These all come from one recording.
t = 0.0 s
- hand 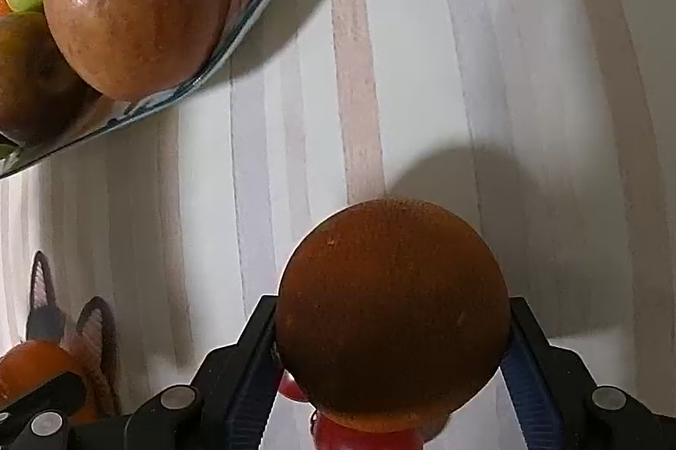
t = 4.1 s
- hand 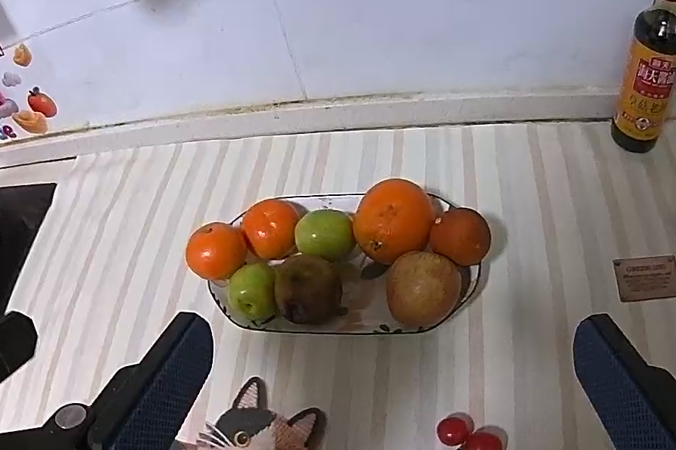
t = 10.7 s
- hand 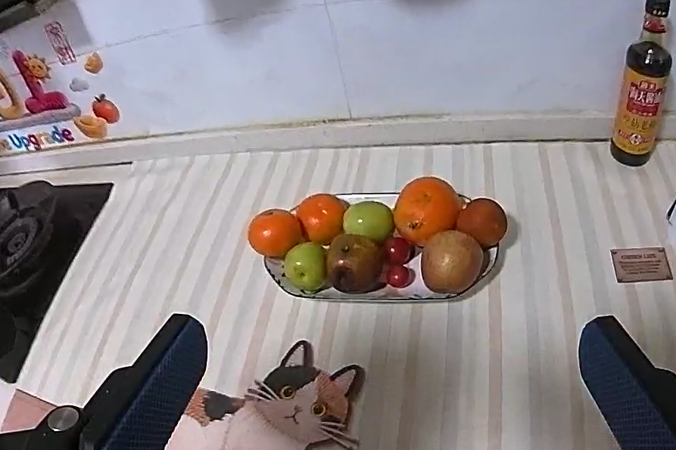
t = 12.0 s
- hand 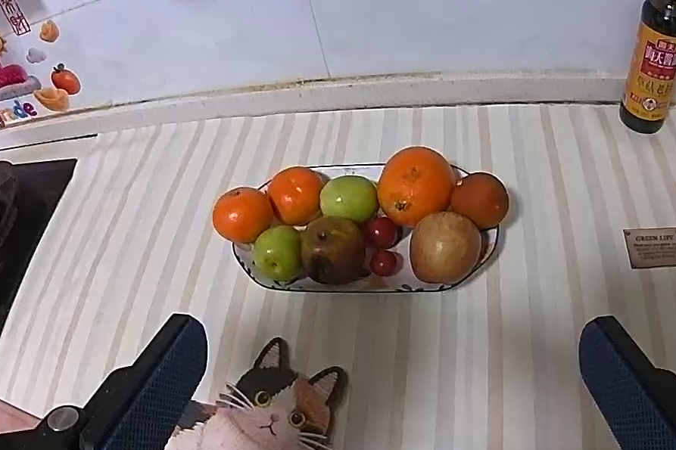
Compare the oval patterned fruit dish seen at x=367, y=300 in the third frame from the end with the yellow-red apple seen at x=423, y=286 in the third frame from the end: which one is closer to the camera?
the yellow-red apple
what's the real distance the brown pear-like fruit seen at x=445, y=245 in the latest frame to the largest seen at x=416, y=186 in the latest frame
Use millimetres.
around 68 millimeters
